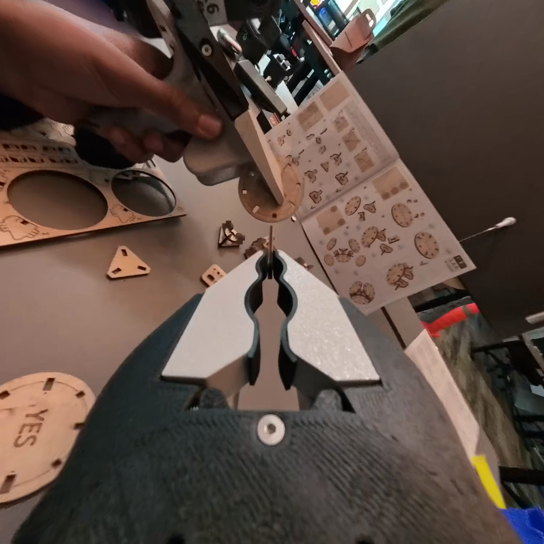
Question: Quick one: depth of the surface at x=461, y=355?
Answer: Around 305.0 cm.

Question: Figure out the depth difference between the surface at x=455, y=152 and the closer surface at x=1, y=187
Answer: About 17.5 cm further away.

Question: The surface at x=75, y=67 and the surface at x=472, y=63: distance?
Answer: Looks like 47.5 cm.

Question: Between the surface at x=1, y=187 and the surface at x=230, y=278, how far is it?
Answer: The distance is about 17.1 cm.

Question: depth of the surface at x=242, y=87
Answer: The surface at x=242, y=87 sits about 49.1 cm away.

